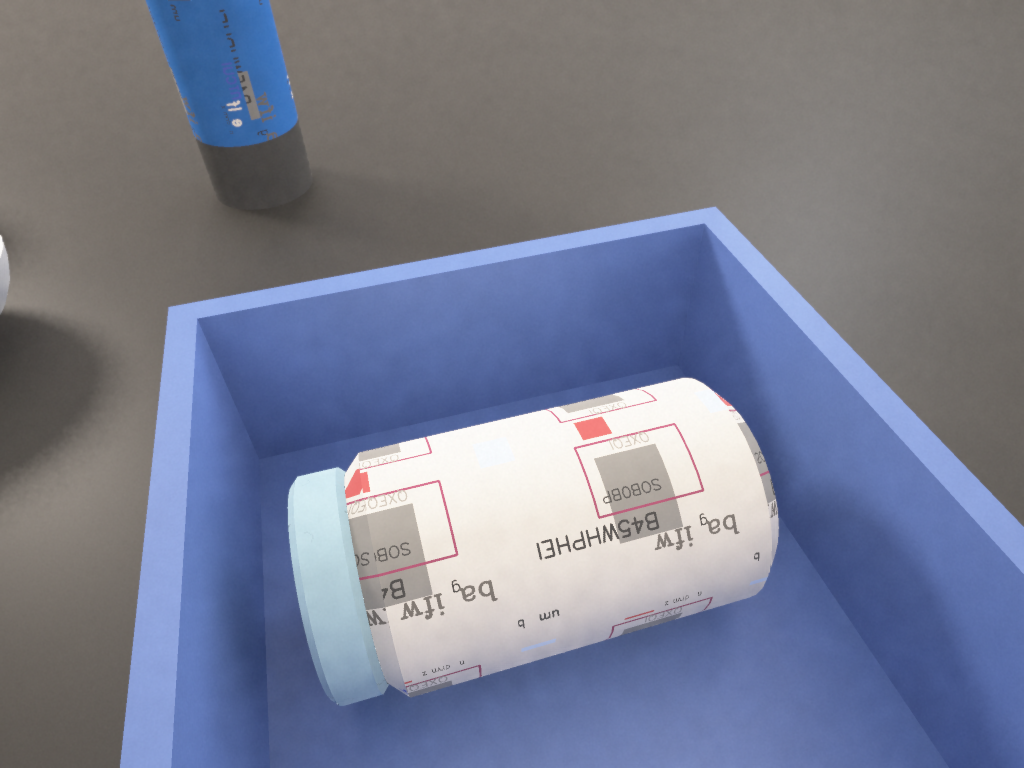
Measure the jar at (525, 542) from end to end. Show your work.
Real size ≈ 12.5 cm
Opposite edges: (297, 595), (772, 485)
Size in pixels = √((772 − 297)² + (595 − 485)²) = 488 px
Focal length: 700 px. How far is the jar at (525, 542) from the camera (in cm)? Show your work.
Depth = focal length × real size / size in pixels = 700 × 12.5 / 488 = 17.9 cm
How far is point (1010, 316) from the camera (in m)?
0.33
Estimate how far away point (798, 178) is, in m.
0.43
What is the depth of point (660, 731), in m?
0.20
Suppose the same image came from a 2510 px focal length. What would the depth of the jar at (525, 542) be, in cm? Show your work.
Depth = focal length × real size / size in pixels = 2510 × 12.5 / 488 = 64.3 cm
